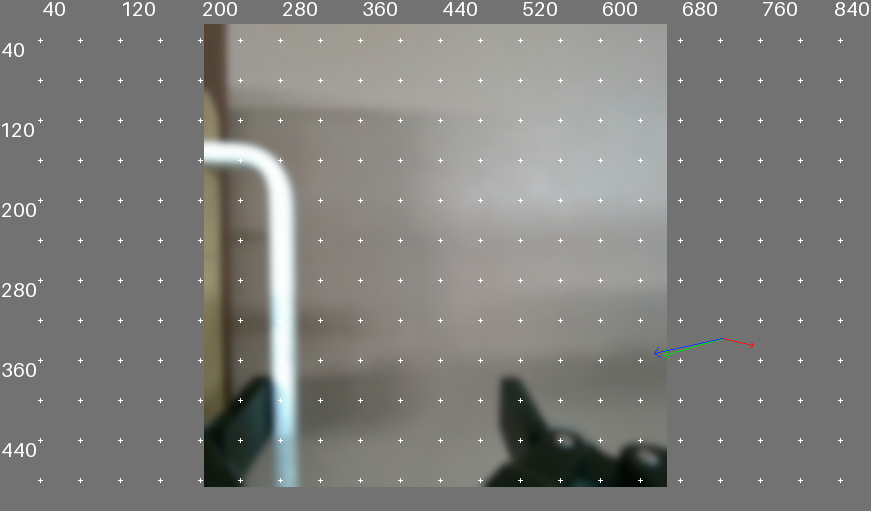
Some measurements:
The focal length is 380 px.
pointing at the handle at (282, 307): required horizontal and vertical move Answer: left by 3.6 cm / up by 4.9 cm
